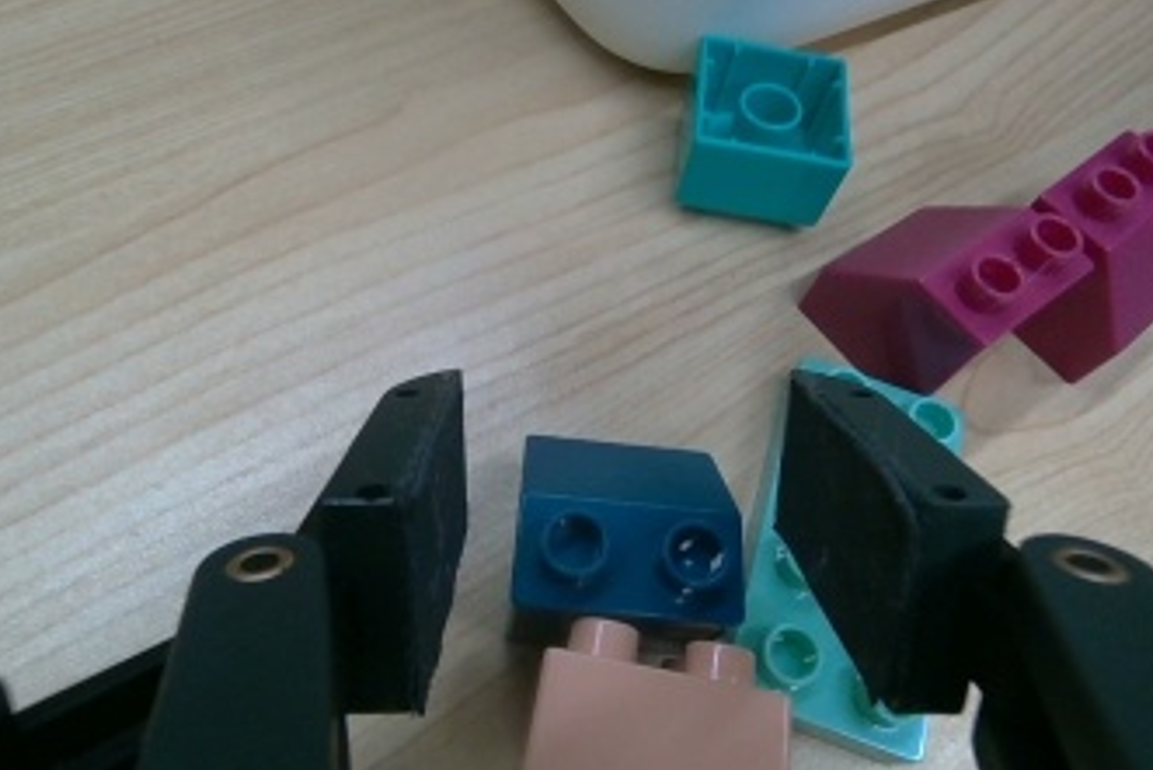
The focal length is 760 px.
Query: Relative to the dark blue brick at (621, 534), how far left/right, up/down and forward/back is the teal brick at (768, 130), using the camera's directions?
Result: 3.4 centimetres right, 7.3 centimetres up, 4.7 centimetres forward
Query: Which way along the image's horizontal axis does the flat mint plate at (820, 653) need to go to meet the dark blue brick at (621, 534)? Reply with left or right.
Result: Left
Query: In the robot's view, is the teal brick at (768, 130) wider than 4.6 centimetres? Write 1 for yes and 0 for no.
Result: 0
Query: Using the teal brick at (768, 130) as the anchor, which vertical direction in the image is the tan brick at (656, 722)? Answer up or down.
Result: Down
Query: If the tan brick at (656, 722) were pushed to the teal brick at (768, 130), would it move closer to the viewer or farther from the viewer?
Result: Farther
Query: Down or up in the picture: which way must the teal brick at (768, 130) go to end up at the flat mint plate at (820, 653)?
Result: Down
